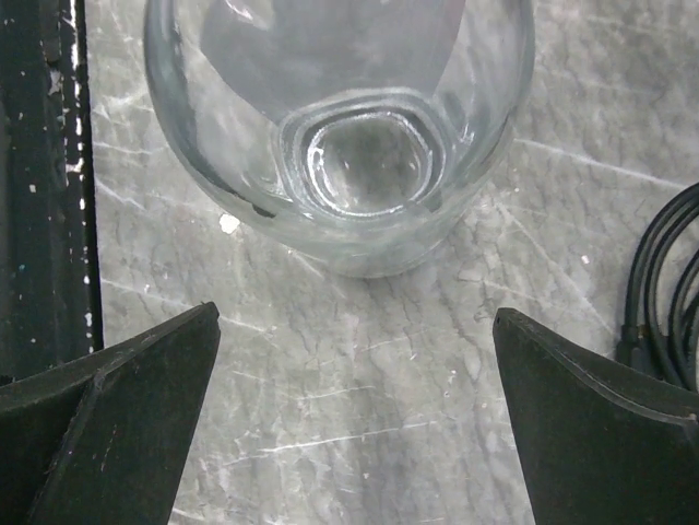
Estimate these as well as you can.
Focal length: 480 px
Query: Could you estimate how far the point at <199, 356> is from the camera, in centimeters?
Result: Approx. 13.7 cm.
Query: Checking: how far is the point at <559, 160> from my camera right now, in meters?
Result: Approx. 0.235 m.
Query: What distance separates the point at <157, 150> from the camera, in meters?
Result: Approx. 0.258 m.
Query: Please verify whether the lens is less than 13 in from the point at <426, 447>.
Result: Yes.
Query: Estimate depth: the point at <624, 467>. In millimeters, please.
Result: Approx. 70 mm.
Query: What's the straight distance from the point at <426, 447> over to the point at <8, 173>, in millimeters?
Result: Approx. 265 mm.
